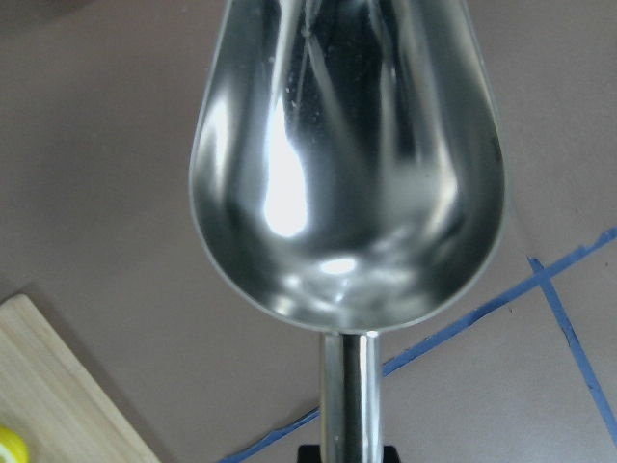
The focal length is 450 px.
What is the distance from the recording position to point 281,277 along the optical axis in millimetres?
122

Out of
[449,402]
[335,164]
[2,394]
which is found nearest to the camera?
[335,164]

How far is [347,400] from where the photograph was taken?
108 millimetres

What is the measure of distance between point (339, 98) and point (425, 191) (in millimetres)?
38

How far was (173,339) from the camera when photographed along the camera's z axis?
338 mm

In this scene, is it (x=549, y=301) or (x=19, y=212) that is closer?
(x=19, y=212)

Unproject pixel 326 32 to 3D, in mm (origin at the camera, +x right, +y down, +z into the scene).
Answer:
(5, -64, 143)

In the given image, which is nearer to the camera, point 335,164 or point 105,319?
point 335,164

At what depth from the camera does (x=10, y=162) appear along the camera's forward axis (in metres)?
0.31

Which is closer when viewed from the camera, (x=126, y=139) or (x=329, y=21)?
(x=329, y=21)

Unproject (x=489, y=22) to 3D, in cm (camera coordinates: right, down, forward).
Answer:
(14.2, -16.4, 35.3)

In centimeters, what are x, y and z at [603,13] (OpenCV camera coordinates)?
(24.2, -17.9, 36.6)

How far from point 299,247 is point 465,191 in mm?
53

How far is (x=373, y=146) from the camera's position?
13.1 centimetres

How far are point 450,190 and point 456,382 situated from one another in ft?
0.95

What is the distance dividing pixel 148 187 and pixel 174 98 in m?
0.07

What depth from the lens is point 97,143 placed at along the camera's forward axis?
0.32 metres

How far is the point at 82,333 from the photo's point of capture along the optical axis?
12.94 inches

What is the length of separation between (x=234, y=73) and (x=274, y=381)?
0.27 meters

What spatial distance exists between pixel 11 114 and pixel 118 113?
0.07 m

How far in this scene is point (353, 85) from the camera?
137 millimetres

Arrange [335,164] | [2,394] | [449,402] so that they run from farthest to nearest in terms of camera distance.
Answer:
[449,402], [2,394], [335,164]

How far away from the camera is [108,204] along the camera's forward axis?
0.32 m
